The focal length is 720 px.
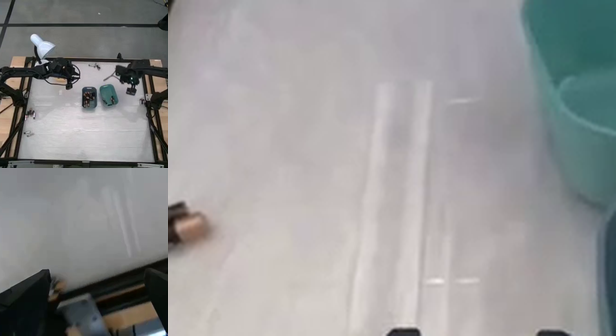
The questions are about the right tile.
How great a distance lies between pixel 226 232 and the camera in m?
0.341

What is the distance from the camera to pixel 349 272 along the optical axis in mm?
314

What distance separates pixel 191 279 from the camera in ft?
1.068

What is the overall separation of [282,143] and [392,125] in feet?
0.187

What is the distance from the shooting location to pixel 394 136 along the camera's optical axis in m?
0.364

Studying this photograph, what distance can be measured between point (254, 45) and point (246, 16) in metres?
0.029

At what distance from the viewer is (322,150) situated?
366 mm

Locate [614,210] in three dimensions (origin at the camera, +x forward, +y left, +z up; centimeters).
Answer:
(23.6, -7.3, -1.4)

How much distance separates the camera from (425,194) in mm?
336

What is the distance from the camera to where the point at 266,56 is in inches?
16.66

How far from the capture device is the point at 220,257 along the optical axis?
0.331m

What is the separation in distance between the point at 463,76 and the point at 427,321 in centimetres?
14.7

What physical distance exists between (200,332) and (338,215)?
0.082 meters

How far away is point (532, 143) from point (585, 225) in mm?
54

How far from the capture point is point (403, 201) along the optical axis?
337 mm

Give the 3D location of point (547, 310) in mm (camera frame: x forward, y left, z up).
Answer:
(286, -63, -57)

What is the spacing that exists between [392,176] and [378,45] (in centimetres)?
9.9

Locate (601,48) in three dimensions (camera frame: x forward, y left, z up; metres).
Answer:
(0.370, -0.105, 0.060)
